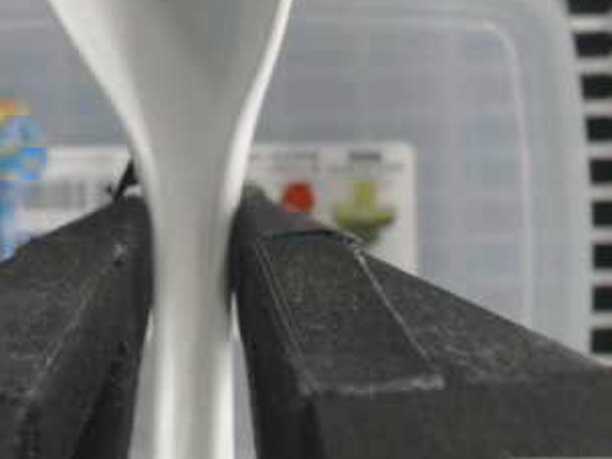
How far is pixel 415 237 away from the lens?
1.183 feet

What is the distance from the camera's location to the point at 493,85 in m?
0.363

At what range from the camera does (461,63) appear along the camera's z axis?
0.363 m

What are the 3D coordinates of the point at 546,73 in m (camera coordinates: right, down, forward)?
(0.067, -0.044, 0.363)

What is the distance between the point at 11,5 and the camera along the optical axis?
352 mm

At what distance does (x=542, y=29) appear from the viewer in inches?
14.33

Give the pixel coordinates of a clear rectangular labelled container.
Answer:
(443, 100)

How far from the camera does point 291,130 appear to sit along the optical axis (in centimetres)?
35.8

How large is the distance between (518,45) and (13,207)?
0.147 metres

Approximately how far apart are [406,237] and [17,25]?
12.4 cm

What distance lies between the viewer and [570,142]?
0.363m

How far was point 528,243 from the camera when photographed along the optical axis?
364 millimetres

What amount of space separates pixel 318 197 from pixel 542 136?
6.5 cm

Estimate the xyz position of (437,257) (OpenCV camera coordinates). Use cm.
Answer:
(3.6, 0.8, 36.2)

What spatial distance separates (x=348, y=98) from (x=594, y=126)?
0.125 m
